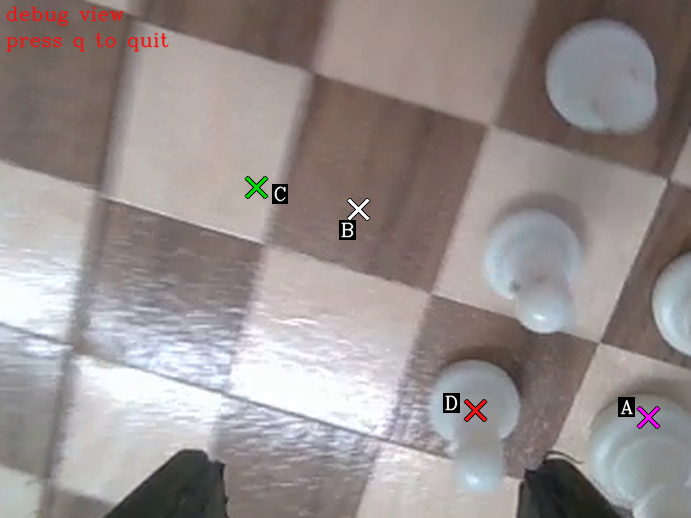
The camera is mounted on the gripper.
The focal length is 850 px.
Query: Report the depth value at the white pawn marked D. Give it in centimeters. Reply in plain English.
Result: Depth: 14.5 centimeters.
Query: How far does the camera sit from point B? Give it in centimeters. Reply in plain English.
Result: Looks like 14.0 centimeters.
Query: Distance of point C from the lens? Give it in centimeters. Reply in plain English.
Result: 14.1 centimeters or so.
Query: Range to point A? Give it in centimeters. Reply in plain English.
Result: Approximately 14.4 centimeters.
